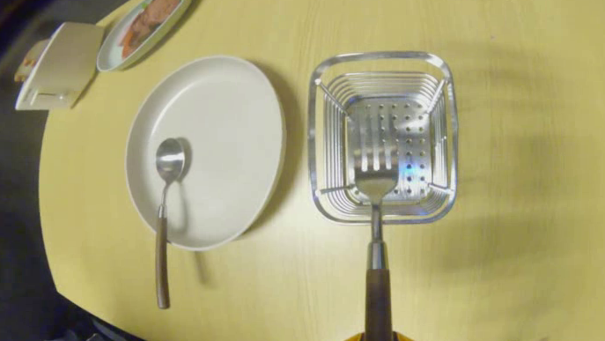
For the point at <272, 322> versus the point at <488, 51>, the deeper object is the point at <272, 322>.
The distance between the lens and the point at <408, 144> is 8.2 in.
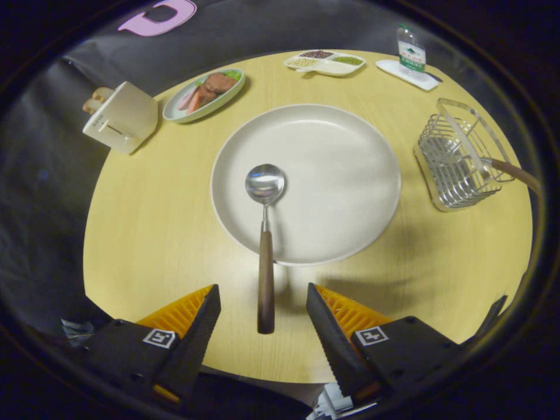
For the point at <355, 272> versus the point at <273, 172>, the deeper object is the point at <273, 172>.
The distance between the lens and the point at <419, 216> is 6.8 in.
